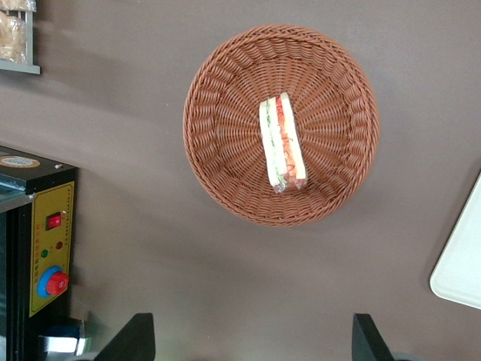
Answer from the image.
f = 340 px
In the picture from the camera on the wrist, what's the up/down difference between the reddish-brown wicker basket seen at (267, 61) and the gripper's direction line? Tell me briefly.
0.218 metres up in the wrist view.
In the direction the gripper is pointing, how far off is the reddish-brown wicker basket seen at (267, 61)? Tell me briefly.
0.393 metres.
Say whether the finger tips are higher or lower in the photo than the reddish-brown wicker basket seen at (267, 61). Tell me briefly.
The finger tips are lower in the photo.
